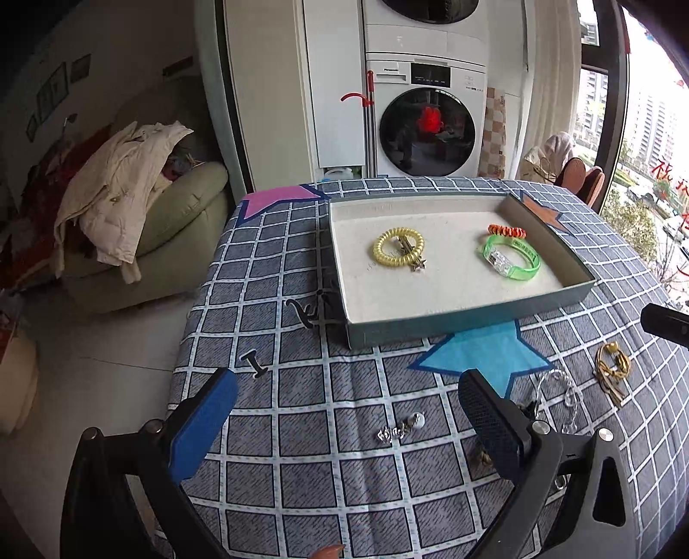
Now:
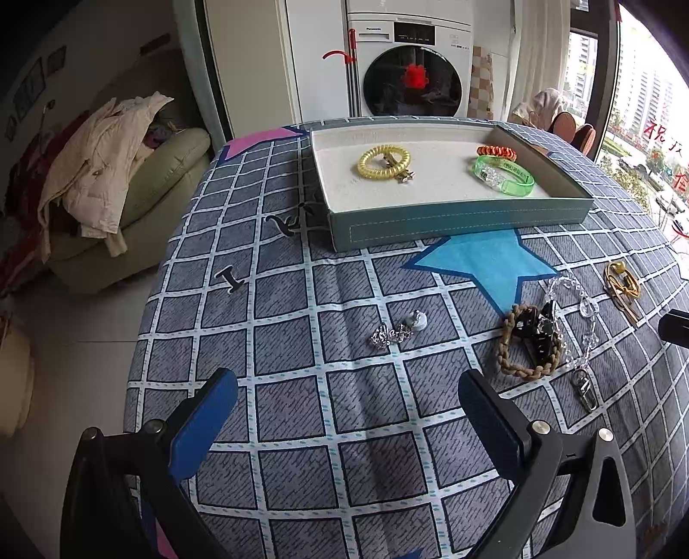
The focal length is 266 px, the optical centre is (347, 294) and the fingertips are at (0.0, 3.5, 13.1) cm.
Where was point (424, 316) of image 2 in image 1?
[422, 416]
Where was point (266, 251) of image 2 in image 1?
[287, 340]
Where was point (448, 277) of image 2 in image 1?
[448, 377]
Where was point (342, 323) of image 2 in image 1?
[354, 419]
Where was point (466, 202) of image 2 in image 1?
[469, 308]
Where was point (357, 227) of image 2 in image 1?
[370, 334]
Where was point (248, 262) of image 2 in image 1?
[271, 350]
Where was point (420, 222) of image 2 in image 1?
[428, 327]
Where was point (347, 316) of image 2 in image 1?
[359, 413]
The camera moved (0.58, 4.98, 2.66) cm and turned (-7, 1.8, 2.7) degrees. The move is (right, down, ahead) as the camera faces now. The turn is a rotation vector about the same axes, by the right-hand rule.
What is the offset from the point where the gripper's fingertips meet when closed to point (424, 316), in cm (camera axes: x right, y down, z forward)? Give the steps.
In image 1: (422, 416)
Lens distortion: too large to triangulate
Depth ≈ 15.0 cm
Right of the camera ≈ 4.5 cm
Down from the camera ≈ 1.3 cm
From the fingertips = (right, down, depth) - fingertips = (4.5, 1.3, 15.0) - (0.0, 3.5, 13.1) = (4.5, -2.2, 1.9) cm
Between the fingers? no
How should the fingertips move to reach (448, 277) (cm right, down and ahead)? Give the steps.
In image 1: (448, 377)
Lens distortion: too large to triangulate
Depth ≈ 17.5 cm
Right of the camera ≈ 7.0 cm
Down from the camera ≈ -1.2 cm
From the fingertips = (right, down, depth) - fingertips = (7.0, -1.2, 17.5) - (0.0, 3.5, 13.1) = (7.0, -4.7, 4.4) cm
Between the fingers? no
